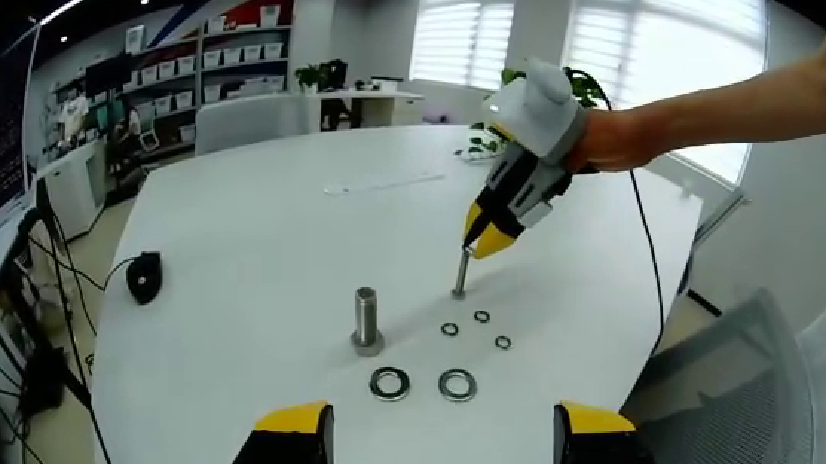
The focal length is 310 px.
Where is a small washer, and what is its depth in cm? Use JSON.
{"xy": [381, 374], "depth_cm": 27.5}
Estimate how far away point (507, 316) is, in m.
0.36
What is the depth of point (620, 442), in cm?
7.3
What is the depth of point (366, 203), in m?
0.57
